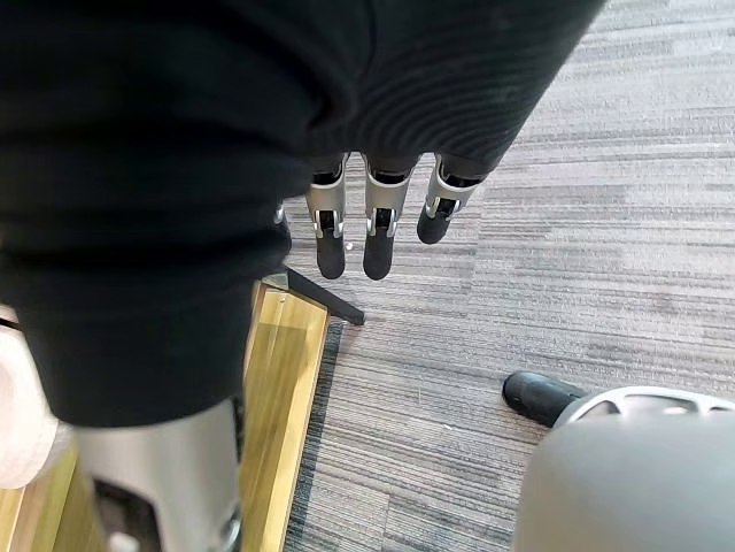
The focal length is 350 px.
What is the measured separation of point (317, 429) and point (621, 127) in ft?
2.297

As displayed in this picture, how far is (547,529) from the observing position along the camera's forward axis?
135mm

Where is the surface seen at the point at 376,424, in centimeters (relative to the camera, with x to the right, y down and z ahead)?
(2.9, 22.5, 57.5)

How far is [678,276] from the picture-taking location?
46.6 cm

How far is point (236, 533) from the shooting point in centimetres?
6.6

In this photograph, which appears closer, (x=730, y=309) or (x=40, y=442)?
(x=40, y=442)

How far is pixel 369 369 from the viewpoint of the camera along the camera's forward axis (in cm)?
60.1

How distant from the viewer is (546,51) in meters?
0.057

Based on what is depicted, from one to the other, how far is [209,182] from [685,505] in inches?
6.61

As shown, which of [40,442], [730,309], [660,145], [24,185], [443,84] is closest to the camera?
[24,185]

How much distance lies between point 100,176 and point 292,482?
1.866 feet

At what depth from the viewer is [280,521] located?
0.504 m

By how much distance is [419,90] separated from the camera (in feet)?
0.200

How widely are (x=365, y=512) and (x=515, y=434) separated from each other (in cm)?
26.4

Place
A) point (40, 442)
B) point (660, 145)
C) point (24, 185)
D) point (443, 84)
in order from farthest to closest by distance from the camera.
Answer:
1. point (660, 145)
2. point (40, 442)
3. point (443, 84)
4. point (24, 185)

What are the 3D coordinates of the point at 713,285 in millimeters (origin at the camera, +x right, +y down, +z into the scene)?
(468, -5, 448)

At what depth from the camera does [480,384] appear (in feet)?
1.733

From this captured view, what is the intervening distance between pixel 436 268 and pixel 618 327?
0.881 ft

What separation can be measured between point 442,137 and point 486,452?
53.3 cm

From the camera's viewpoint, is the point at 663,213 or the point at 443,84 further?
the point at 663,213

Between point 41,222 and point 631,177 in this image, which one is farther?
point 631,177

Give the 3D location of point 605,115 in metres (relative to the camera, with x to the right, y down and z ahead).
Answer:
(0.395, -0.278, 0.549)

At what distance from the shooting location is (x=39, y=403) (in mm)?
195
